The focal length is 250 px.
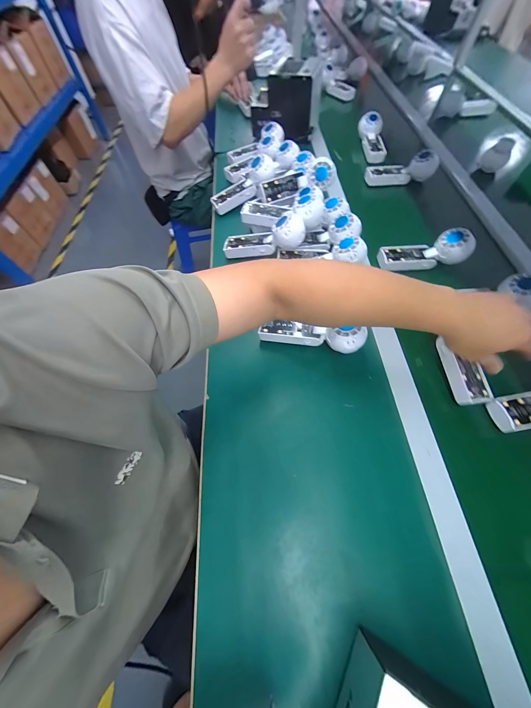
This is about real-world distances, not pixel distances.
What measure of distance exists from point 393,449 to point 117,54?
3.620ft

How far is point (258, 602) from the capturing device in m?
0.31

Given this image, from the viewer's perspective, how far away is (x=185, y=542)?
0.38 meters

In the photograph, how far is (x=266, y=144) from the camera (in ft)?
2.20

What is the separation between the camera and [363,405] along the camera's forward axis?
409mm

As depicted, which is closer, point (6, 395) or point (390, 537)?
point (6, 395)

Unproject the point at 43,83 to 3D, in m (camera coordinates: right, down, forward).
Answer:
(-1.388, -1.692, 1.555)

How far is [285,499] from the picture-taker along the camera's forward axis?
385 mm

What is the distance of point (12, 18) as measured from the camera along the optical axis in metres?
1.35

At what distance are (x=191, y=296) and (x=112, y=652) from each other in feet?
1.17

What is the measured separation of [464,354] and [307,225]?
357 mm

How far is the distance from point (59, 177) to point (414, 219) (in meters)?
2.30

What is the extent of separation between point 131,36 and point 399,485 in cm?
111.7

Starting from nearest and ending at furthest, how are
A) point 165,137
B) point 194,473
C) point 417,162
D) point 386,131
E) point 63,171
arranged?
point 194,473 < point 417,162 < point 165,137 < point 386,131 < point 63,171

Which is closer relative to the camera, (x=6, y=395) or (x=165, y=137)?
(x=6, y=395)

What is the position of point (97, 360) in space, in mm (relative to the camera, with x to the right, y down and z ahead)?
(-122, 4, 180)

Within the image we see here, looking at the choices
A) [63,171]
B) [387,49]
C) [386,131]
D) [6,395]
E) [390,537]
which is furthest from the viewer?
[63,171]

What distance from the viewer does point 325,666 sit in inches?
10.43

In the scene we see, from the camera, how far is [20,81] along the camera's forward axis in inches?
57.19

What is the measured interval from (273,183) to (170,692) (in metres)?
1.44

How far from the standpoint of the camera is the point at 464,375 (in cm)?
37.6

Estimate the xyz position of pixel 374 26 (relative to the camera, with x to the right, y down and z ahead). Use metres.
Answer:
(0.568, -1.715, 1.301)

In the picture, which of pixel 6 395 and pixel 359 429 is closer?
pixel 6 395
